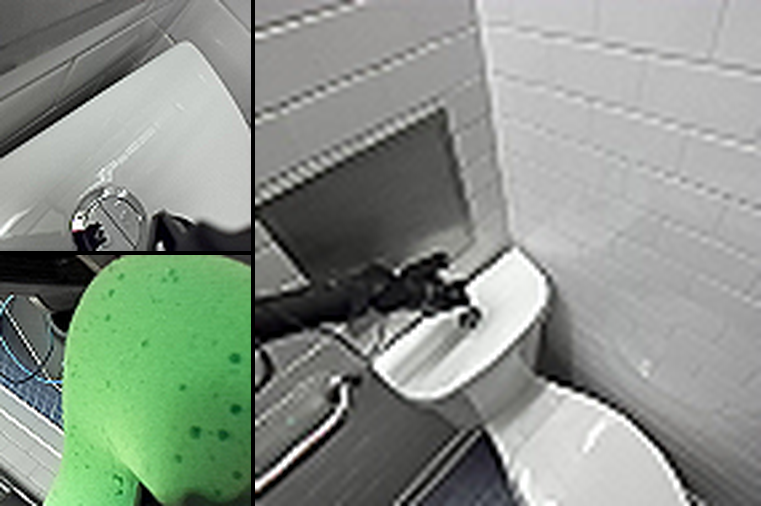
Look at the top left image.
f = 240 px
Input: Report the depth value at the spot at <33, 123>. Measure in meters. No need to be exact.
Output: From where the picture was taken, the spot at <33, 123> is about 0.24m away.
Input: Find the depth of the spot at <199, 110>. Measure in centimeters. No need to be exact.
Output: The estimated depth of the spot at <199, 110> from the camera is 26cm.
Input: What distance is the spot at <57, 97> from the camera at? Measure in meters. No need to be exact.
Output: Relative to the camera, the spot at <57, 97> sits at a depth of 0.23m.
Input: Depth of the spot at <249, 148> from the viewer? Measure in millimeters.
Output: From the viewpoint of this photo, the spot at <249, 148> is 277mm away.
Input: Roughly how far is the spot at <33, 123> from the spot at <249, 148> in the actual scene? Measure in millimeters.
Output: distance from the spot at <33, 123> to the spot at <249, 148> is roughly 240mm
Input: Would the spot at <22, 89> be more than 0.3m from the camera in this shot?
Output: No
